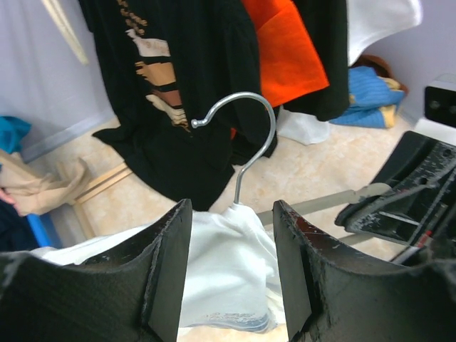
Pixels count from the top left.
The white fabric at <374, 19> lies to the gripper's right.
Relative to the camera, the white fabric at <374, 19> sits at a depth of four hundred eight millimetres.
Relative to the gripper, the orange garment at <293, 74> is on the right.
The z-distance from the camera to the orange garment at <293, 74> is four hundred eleven millimetres.
